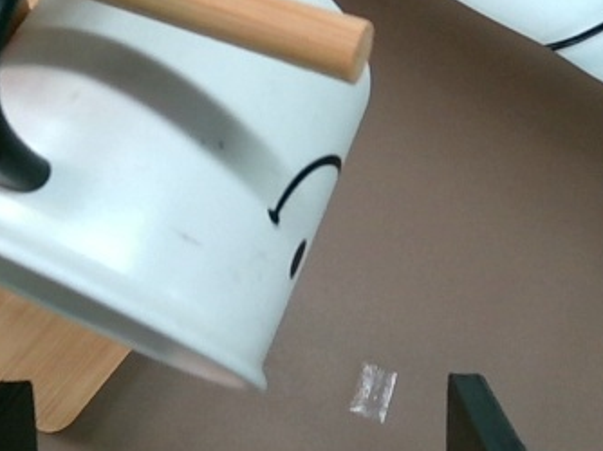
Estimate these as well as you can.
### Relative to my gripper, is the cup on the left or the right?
left

